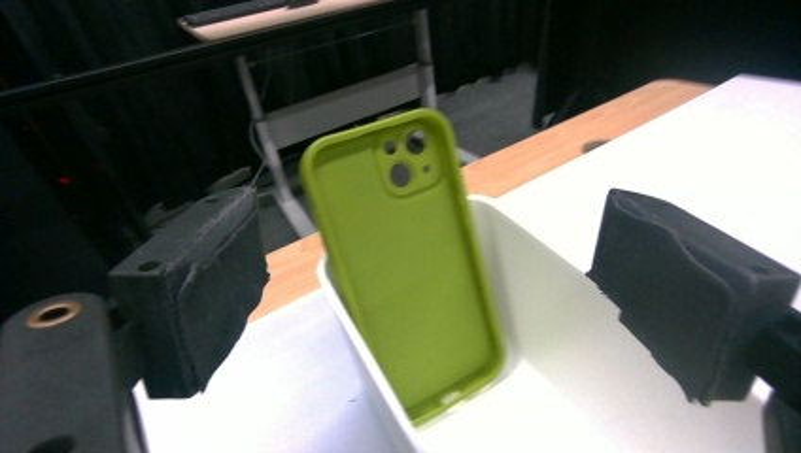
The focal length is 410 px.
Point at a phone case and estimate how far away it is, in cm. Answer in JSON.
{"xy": [378, 168], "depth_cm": 19.8}
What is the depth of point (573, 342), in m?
0.188
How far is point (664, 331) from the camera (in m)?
0.081
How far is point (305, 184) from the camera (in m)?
0.181
